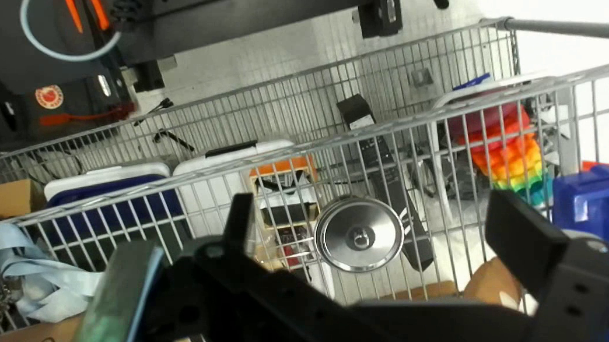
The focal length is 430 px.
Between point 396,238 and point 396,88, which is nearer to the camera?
point 396,238

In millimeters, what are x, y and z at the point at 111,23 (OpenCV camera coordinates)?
(-184, -141, 402)

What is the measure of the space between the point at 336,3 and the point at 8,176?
1195 millimetres

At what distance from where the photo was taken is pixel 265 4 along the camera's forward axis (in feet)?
1.327

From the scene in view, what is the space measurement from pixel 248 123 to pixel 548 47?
2.497 ft

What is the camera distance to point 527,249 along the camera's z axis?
13.8 centimetres

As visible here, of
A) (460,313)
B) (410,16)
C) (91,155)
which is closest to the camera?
(460,313)

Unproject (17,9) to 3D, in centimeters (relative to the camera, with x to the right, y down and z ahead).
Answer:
(-27.9, -15.7, 40.8)

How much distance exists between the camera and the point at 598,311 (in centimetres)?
8.7

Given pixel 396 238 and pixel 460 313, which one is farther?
pixel 396 238

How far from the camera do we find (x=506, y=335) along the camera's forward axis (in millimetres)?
89

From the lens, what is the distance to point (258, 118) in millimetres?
1143

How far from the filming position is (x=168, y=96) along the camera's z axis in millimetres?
1169

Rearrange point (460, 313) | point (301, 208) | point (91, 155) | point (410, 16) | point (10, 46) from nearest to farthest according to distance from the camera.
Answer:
point (460, 313) < point (10, 46) < point (301, 208) < point (410, 16) < point (91, 155)

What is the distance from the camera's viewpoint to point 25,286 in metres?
0.553

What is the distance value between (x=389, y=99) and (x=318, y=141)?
0.645 m

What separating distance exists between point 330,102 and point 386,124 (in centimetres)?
64.5

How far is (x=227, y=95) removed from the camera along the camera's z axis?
3.678ft

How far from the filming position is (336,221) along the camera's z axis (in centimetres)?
50.0

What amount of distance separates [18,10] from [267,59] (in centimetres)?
76.4

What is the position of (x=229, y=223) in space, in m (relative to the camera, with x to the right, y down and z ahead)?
(-0.024, 0.016, 0.134)

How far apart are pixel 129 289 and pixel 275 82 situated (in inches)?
41.18

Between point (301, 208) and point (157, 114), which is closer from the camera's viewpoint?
point (301, 208)
